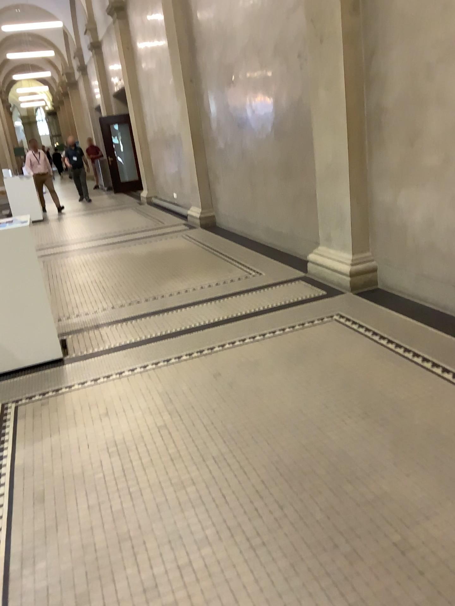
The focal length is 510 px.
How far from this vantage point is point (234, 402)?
2801mm

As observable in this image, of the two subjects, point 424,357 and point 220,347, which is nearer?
point 424,357

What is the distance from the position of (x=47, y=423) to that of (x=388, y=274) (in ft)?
9.27

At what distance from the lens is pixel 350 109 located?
12.8 ft

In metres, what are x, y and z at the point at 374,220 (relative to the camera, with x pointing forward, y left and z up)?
(4.19, -1.21, 0.67)

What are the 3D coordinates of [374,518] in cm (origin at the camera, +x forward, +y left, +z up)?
(188, -54, -81)

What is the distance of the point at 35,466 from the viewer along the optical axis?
2.46m

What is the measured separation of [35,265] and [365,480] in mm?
2517

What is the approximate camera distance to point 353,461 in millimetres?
2197

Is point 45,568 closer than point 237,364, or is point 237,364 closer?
point 45,568

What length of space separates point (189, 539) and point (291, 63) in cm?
406

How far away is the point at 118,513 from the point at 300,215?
3.54 meters

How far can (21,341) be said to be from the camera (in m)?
3.50

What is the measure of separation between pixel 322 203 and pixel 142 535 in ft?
10.9

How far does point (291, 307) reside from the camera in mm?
4168

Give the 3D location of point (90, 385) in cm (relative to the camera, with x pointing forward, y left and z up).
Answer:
(324, 89, -54)

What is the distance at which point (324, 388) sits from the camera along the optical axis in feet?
9.26

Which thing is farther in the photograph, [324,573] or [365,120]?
[365,120]

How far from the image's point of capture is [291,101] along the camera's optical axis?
4645mm

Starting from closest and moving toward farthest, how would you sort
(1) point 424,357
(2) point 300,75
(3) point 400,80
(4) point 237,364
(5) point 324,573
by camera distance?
(5) point 324,573 → (1) point 424,357 → (4) point 237,364 → (3) point 400,80 → (2) point 300,75

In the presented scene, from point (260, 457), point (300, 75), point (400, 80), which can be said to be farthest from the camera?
point (300, 75)

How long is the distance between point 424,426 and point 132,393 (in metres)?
1.66

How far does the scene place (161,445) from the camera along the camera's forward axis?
250cm
